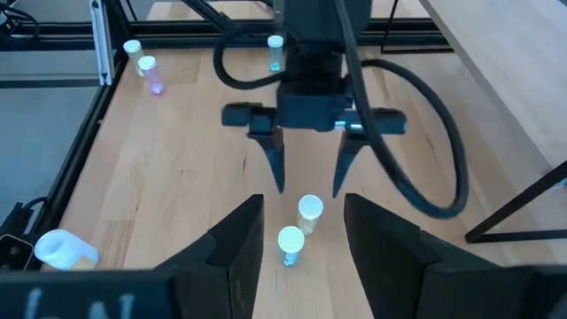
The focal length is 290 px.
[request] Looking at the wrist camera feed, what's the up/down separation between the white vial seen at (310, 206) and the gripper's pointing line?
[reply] That's 10.7 cm down, gripper frame.
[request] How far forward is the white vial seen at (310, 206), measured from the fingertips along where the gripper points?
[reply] The white vial seen at (310, 206) is 18.0 cm ahead.
